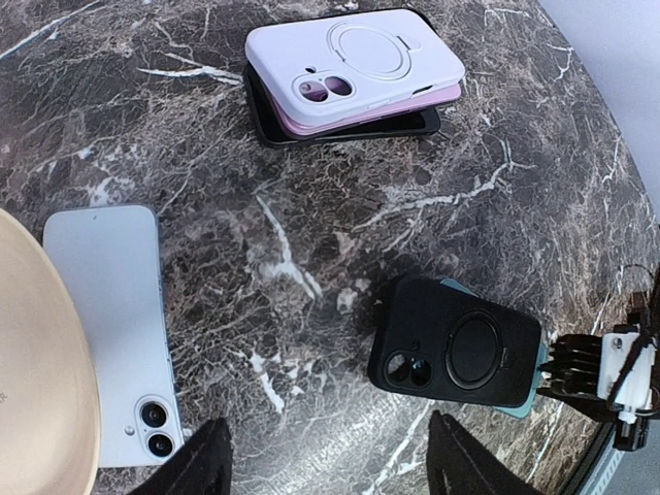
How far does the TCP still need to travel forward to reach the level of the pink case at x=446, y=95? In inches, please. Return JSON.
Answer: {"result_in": 7}
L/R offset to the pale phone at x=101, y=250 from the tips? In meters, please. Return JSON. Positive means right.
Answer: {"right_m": -0.12}
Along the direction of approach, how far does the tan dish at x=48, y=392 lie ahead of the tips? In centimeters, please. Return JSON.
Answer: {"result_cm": 3}
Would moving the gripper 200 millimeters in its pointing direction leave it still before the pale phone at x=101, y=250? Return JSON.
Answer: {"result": false}
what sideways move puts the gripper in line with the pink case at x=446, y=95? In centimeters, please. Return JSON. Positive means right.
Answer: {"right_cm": 9}
